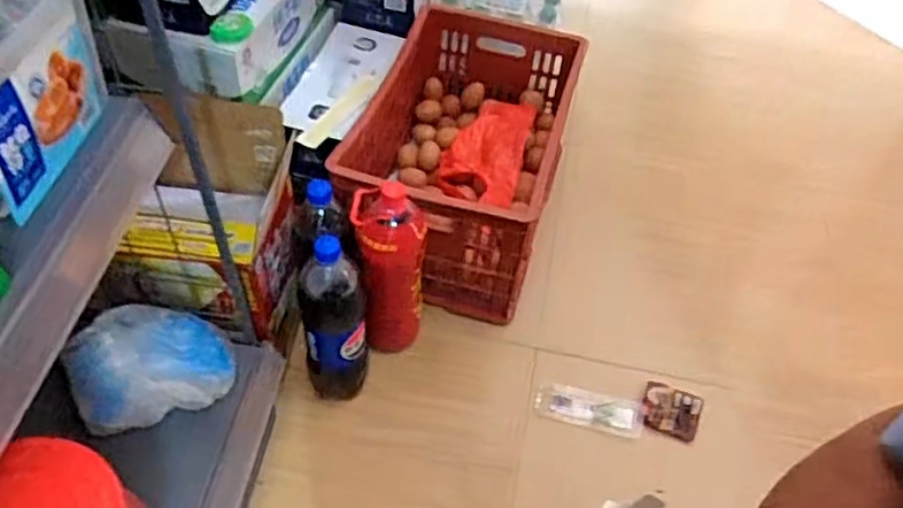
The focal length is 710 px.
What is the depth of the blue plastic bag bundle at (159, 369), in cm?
81.0
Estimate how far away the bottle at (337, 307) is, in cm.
94.4
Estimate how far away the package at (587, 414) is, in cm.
105.2
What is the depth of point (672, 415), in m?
1.043
